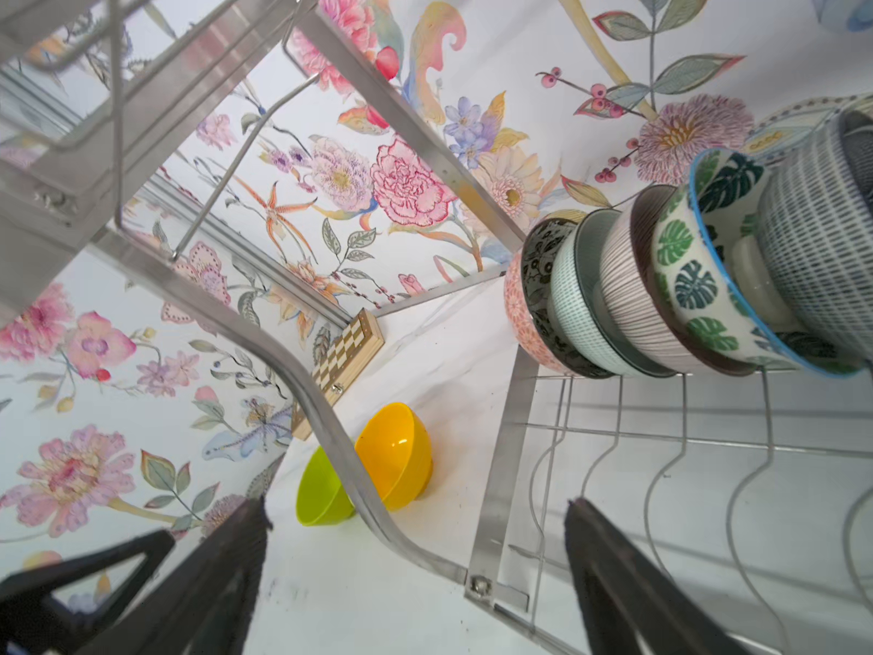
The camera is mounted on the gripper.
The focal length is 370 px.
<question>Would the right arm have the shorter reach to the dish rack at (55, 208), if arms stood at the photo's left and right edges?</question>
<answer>no</answer>
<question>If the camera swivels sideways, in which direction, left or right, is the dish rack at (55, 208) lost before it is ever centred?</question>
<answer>right</answer>
